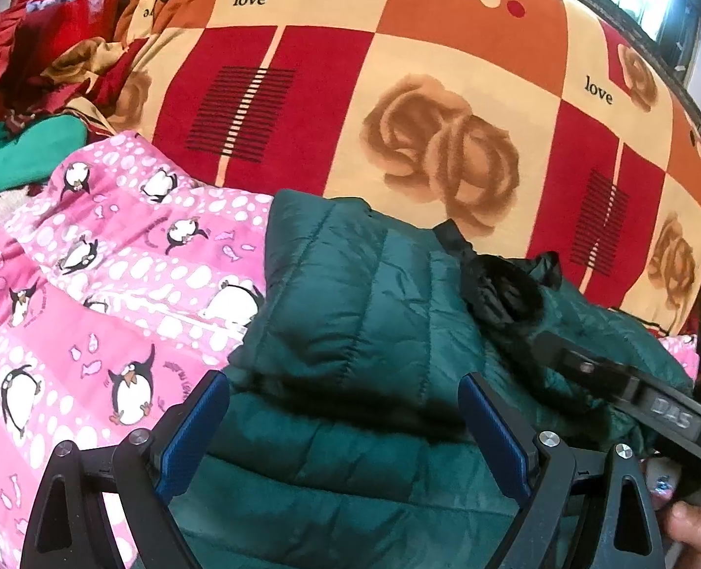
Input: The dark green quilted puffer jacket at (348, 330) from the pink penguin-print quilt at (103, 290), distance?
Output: The distance separating the dark green quilted puffer jacket at (348, 330) and the pink penguin-print quilt at (103, 290) is roughly 8.3 in.
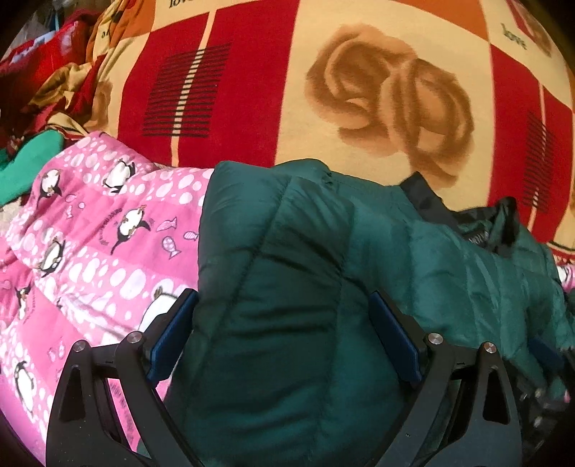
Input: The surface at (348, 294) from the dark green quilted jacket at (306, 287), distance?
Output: The distance separating the surface at (348, 294) and the dark green quilted jacket at (306, 287) is roughly 1.0 in.
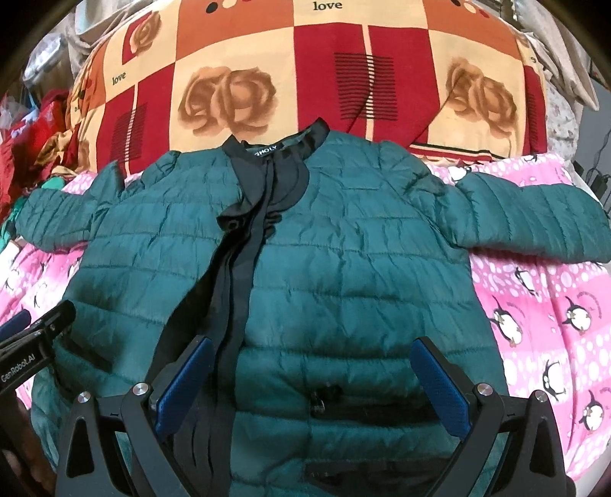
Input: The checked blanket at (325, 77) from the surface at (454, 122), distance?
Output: The distance separating the checked blanket at (325, 77) and the surface at (454, 122) is roughly 9.9 in.
